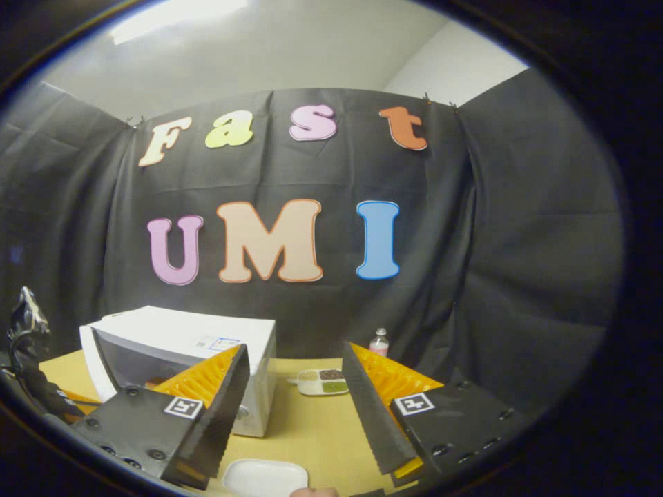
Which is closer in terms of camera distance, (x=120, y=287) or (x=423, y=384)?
(x=423, y=384)

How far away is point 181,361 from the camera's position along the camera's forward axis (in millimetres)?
271

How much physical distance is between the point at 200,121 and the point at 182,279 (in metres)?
0.84

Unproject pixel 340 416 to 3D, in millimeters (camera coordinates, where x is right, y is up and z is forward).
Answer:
(48, -468, 398)

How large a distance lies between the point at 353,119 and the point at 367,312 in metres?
0.91

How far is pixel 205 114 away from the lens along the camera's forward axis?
2.479 feet

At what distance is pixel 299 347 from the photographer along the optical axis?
74.7 centimetres

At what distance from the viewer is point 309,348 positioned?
0.75m

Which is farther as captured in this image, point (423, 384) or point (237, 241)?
point (237, 241)

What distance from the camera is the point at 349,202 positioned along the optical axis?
79.5 cm

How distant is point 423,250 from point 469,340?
1.569 ft

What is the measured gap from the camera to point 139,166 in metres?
0.69

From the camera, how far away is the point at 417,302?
80.2 centimetres

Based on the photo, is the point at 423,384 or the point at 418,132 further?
the point at 418,132

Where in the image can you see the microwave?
(197, 335)

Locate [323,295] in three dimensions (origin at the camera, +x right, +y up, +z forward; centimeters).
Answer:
(-2.5, -19.0, 77.0)

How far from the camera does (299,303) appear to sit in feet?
2.49

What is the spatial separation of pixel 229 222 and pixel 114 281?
25.89 inches
